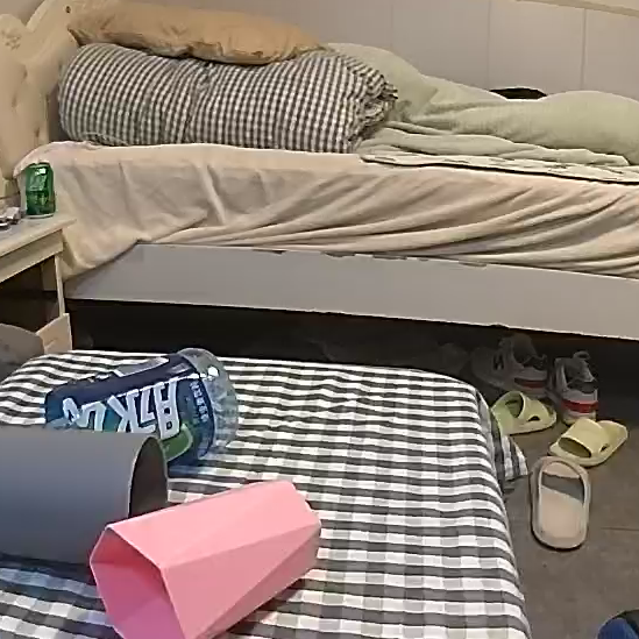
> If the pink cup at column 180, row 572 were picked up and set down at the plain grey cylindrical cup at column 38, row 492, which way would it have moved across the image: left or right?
Left.
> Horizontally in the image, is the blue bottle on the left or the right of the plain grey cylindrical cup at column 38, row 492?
Right.
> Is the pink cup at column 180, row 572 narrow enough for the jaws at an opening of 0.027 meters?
No.
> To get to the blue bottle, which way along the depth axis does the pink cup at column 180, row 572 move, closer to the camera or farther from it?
Farther.
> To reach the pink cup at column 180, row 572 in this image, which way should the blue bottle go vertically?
Down.
